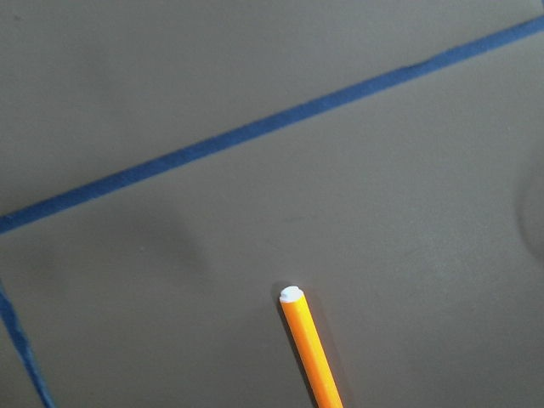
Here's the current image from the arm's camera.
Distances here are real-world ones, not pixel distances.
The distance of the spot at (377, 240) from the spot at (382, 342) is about 7.1 cm.
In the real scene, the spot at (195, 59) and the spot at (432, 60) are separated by 15.3 cm, point to point.
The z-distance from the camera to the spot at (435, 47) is 25.8 cm.
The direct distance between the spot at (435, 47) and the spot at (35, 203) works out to 27.2 cm.
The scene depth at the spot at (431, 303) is 27.4 cm.
